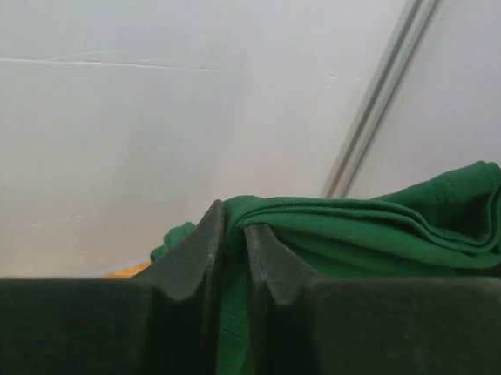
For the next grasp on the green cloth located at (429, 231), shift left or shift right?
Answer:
right
